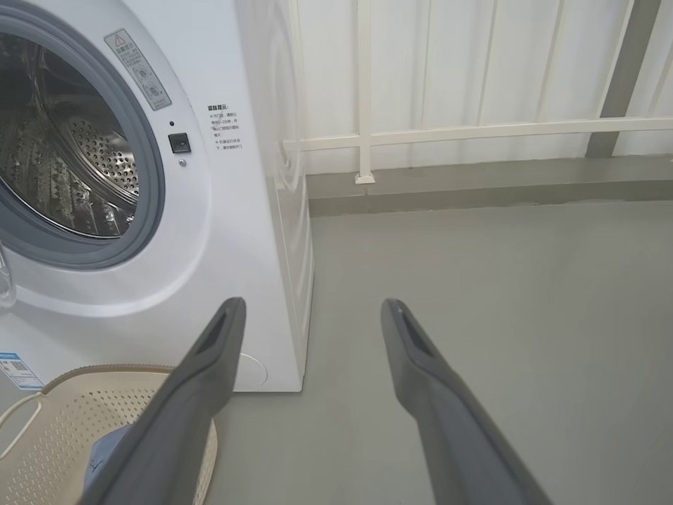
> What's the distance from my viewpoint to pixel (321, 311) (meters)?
0.817 m
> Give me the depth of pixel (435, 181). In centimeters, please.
130.7 cm
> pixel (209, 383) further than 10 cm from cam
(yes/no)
no
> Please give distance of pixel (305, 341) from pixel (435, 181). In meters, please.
0.876 m
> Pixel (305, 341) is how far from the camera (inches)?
26.2 in
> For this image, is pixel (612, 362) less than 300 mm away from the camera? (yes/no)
no
